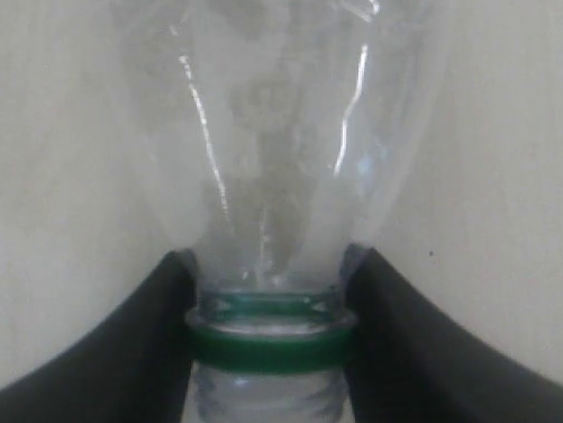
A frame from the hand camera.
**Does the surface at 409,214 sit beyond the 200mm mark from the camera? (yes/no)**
No.

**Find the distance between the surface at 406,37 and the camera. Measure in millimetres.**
145mm.

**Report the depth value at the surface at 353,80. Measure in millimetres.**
143mm.

